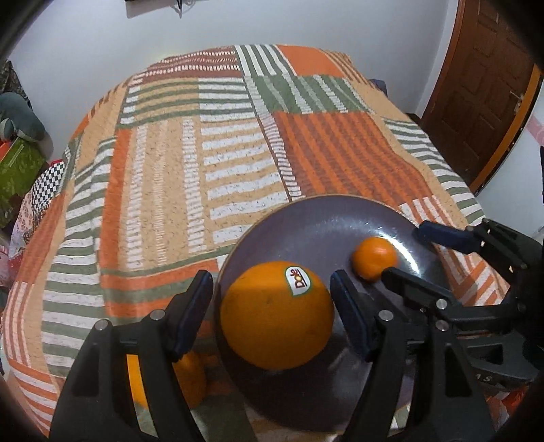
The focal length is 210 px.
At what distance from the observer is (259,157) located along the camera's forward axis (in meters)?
0.22

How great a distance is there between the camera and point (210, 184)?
0.674 feet

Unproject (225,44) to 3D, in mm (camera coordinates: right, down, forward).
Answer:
(-238, -893, 763)

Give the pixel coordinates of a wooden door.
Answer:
(476, 88)

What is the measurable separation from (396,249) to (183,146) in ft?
0.82

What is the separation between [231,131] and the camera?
243mm

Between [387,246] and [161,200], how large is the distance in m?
0.21

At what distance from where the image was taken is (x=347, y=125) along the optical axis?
275mm

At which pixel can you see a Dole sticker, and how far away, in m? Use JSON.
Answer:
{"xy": [298, 281], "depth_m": 0.105}

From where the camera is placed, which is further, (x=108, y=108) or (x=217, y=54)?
(x=217, y=54)

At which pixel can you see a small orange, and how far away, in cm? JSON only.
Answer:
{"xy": [374, 257], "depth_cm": 14.1}

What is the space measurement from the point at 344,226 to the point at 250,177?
0.347ft

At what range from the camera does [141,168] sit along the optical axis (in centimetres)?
19.9

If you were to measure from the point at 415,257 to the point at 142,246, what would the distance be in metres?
0.25

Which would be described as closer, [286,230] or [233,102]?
[286,230]

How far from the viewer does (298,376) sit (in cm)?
11.4

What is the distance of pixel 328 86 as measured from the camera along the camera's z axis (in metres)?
0.32

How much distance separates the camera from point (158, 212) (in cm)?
18.5

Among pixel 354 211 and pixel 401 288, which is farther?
pixel 354 211

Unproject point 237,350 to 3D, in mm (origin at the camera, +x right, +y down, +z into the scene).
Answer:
(-19, 71, 97)

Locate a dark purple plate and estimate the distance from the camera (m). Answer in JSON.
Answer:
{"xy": [306, 224], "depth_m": 0.170}
